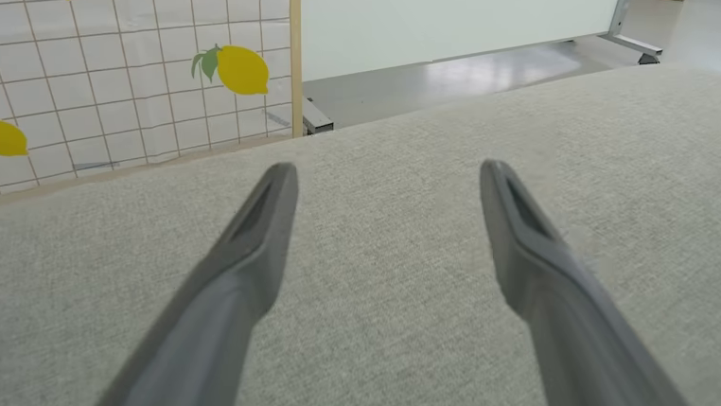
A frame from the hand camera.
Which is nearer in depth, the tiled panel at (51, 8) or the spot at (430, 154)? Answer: the spot at (430, 154)
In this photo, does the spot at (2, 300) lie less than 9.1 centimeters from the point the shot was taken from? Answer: no
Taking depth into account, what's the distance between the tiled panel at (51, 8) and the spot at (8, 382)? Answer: ~57.1 centimeters
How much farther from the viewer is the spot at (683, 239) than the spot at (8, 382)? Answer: ~6.7 centimeters
